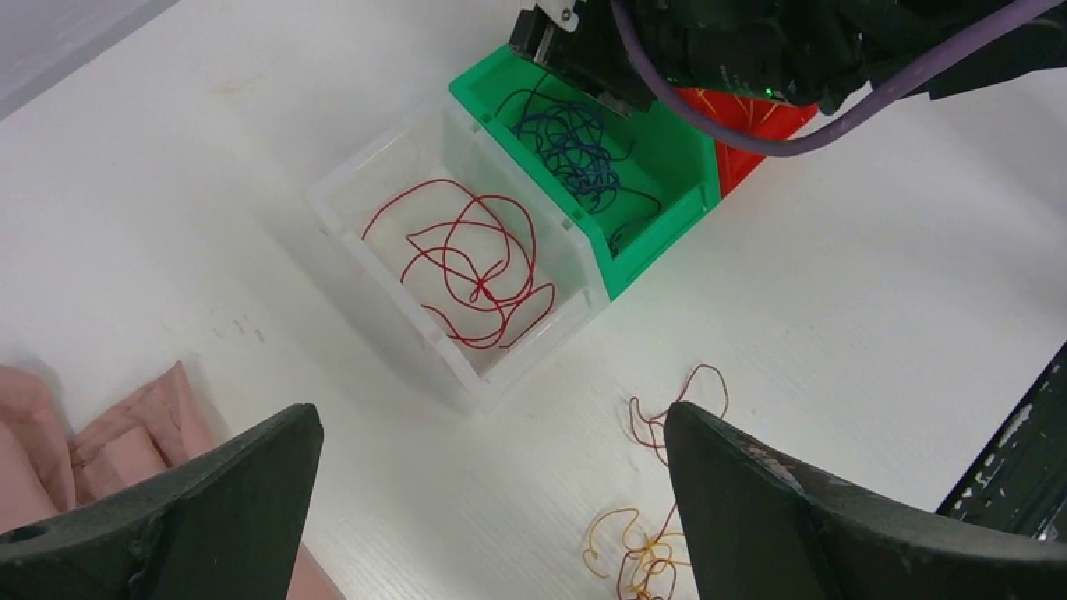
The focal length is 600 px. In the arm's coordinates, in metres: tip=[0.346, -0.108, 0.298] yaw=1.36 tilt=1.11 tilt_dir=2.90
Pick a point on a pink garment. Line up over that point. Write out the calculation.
Pink garment: at (7, 475)
Going straight down, the gripper lands at: (474, 454)
Gap right in the picture: about -0.272 m
Gap up in the picture: about -0.013 m
Picture right, in the arm's axes = (cos(yaw), sin(yaw)) = (cos(1.36), sin(1.36)) = (0.209, 0.978)
Picture up, in the arm's axes = (-sin(yaw), cos(yaw)) = (-0.978, 0.209)
Move = gap right * picture right + gap up * picture up = -0.272 * (0.209, 0.978) + (-0.013) * (-0.978, 0.209) = (-0.044, -0.269) m
Goal = tip + move = (0.346, -0.108) + (-0.044, -0.269) = (0.302, -0.377) m
Distance to move = sqrt((-0.044)^2 + (-0.269)^2) = 0.273 m
Lined up before moving (within 0.02 m)? 0.273 >= 0.02, so no
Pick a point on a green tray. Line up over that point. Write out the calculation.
Green tray: at (668, 168)
Going straight down, the gripper lands at: (474, 454)
Gap right in the picture: about 0.146 m
Gap up in the picture: about 0.210 m
Picture right, in the arm's axes = (cos(yaw), sin(yaw)) = (cos(1.36), sin(1.36)) = (0.209, 0.978)
Picture up, in the arm's axes = (-sin(yaw), cos(yaw)) = (-0.978, 0.209)
Move = gap right * picture right + gap up * picture up = 0.146 * (0.209, 0.978) + 0.210 * (-0.978, 0.209) = (-0.175, 0.187) m
Goal = tip + move = (0.346, -0.108) + (-0.175, 0.187) = (0.171, 0.079) m
Distance to move = sqrt((-0.175)^2 + 0.187^2) = 0.256 m
Lined up before moving (within 0.02 m)? 0.256 >= 0.02, so no
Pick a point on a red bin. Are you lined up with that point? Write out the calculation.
Red bin: at (770, 119)
Going straight down, the gripper lands at: (474, 454)
Gap right in the picture: about 0.225 m
Gap up in the picture: about 0.248 m
Picture right, in the arm's axes = (cos(yaw), sin(yaw)) = (cos(1.36), sin(1.36)) = (0.209, 0.978)
Picture up, in the arm's axes = (-sin(yaw), cos(yaw)) = (-0.978, 0.209)
Move = gap right * picture right + gap up * picture up = 0.225 * (0.209, 0.978) + 0.248 * (-0.978, 0.209) = (-0.196, 0.272) m
Goal = tip + move = (0.346, -0.108) + (-0.196, 0.272) = (0.150, 0.164) m
Distance to move = sqrt((-0.196)^2 + 0.272^2) = 0.335 m
Lined up (within 0.02 m)? 0.335 >= 0.02, so no
